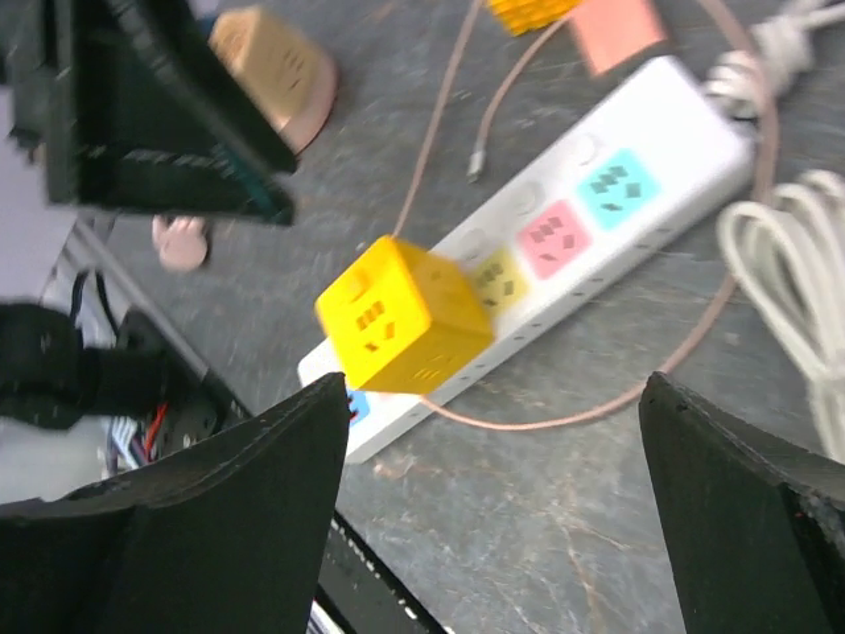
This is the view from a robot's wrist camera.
If a tracker's offset is estimated x minus true x (rightward positive), and it put the estimate on the yellow cube socket near (403,317) when the truth was the blue cube socket near (617,190), is the offset positive or negative? negative
Which direction should the yellow cube socket near (403,317) be nudged, right or left, to bring it sideways toward the blue cube socket near (617,190) in the picture? right
With y measured downward from the top of the image, whose center has the lower y number, the blue cube socket near (617,190) or the yellow cube socket near (403,317)? the blue cube socket
